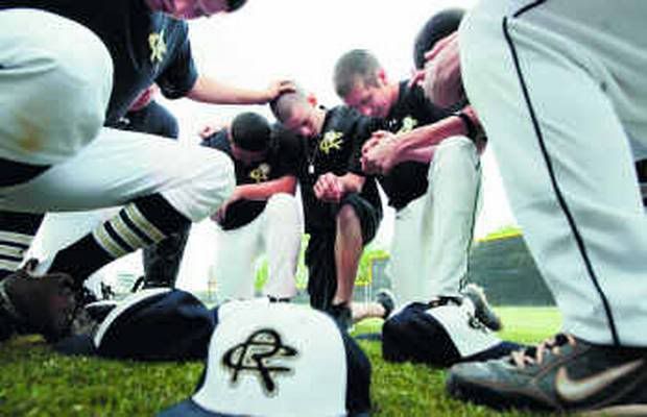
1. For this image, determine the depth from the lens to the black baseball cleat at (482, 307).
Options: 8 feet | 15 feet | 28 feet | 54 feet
8 feet
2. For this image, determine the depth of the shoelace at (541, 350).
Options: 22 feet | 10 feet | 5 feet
5 feet
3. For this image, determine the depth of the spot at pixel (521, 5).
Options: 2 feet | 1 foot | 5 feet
5 feet
